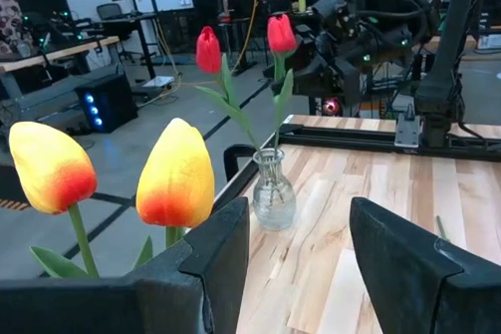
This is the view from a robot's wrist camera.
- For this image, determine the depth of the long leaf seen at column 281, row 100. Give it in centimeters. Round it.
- 44 cm
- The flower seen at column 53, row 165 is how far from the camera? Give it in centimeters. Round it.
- 14 cm
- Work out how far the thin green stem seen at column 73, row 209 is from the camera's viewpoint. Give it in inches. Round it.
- 6 in
